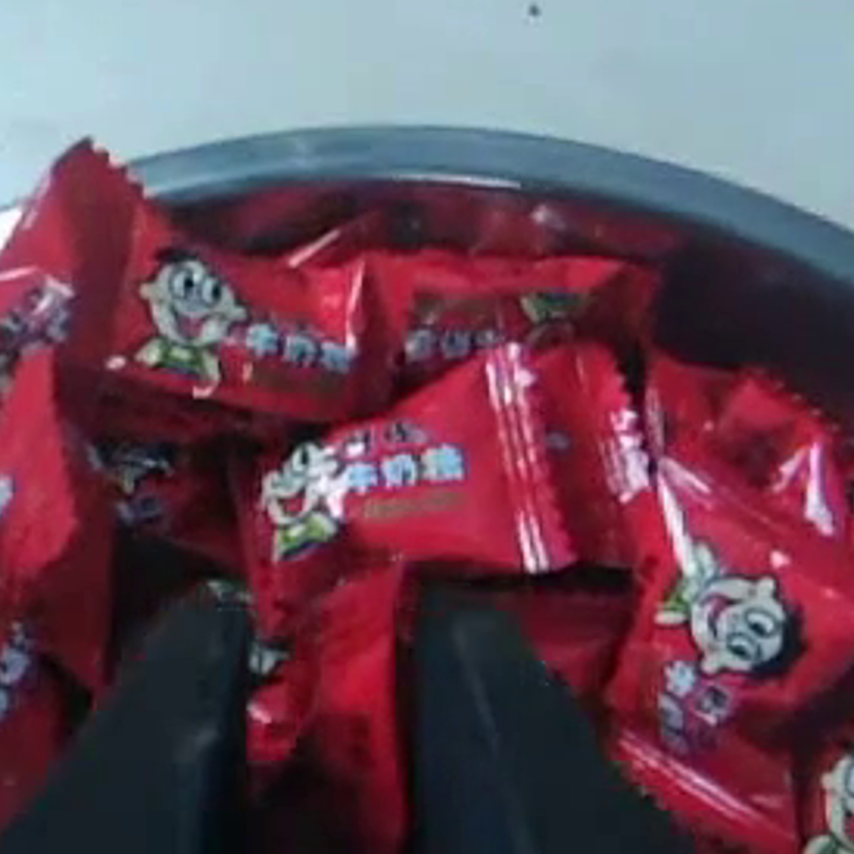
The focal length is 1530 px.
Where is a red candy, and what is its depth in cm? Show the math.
Pixel: (431, 484)
Opposite edges: (255, 514), (548, 454)
Apparent size = sqrt((548 - 255)**2 + (514 - 454)**2) = 299 px
Actual size ~ 3.6 cm
Depth = focal length * actual size / apparent size = 1530 * 3.6 / 299 = 18.4 cm
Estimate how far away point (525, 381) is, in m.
0.19
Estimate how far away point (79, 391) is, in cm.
18.6
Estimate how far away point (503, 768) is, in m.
0.09
